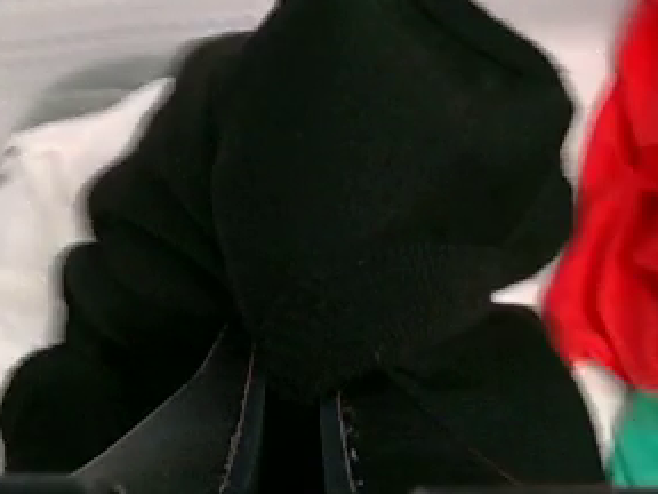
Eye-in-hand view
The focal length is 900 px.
In this picture, how far from the camera is the spot at column 332, row 273?
A: 189mm B: 119mm C: 75mm D: 300mm

B

Tell me how far into the scene the spot at column 3, row 204 sits, measured from the camera.
A: 755mm B: 417mm

B

Quick one: depth of the spot at column 622, row 312?
A: 821mm B: 518mm

B

